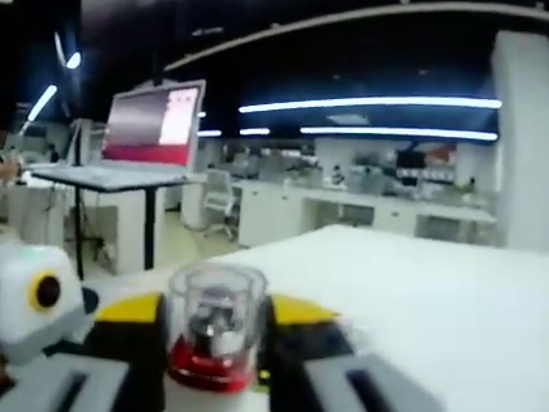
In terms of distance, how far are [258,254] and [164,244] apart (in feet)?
8.633

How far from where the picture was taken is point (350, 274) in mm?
598

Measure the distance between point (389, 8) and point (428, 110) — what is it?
299.6 centimetres

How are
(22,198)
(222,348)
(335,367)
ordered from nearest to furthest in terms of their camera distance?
(335,367) < (222,348) < (22,198)

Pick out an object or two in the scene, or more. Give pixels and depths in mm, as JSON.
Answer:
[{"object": "laptop", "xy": [150, 136], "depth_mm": 657}]

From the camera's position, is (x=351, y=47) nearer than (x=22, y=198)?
No

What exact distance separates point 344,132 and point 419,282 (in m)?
4.984

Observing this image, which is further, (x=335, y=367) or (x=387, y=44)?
(x=387, y=44)

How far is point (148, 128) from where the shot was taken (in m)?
0.662

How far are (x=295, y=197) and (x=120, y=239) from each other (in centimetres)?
177.2

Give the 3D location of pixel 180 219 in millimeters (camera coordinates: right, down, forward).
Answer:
(-1561, 246, 4392)

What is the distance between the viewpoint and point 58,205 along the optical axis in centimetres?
132.9

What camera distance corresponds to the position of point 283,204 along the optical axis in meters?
2.950

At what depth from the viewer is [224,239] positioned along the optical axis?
3.624m

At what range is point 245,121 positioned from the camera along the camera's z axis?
5.147 meters

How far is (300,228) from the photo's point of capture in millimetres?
2936

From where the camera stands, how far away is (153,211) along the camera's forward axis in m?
0.766

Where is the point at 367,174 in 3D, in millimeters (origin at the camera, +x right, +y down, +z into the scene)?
(1806, -570, 5054)
